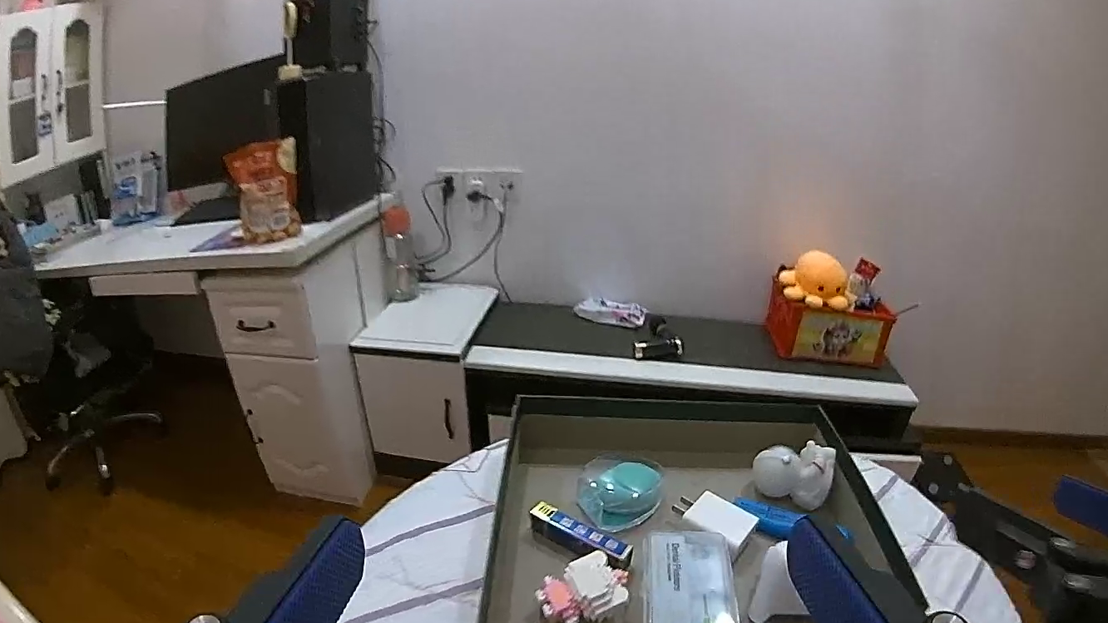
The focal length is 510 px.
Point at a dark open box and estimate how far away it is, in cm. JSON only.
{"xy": [499, 530], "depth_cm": 31.8}
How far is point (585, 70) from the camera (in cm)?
117.1
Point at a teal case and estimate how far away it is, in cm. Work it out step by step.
Location: (621, 488)
Endpoints: (577, 490), (661, 498)
Size in the image = √((661 − 577)² + (498 − 490)²) = 84 px
Physical size ≈ 6.5 cm
Distance from the camera = focal length × physical size / size in the image = 510 × 6.5 / 84 = 39.5 cm
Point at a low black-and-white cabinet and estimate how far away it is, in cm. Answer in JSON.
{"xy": [692, 363], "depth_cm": 123.0}
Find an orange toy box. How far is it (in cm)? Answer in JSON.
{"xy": [829, 313], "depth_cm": 120.1}
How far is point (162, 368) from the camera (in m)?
1.786
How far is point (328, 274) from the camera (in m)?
1.068
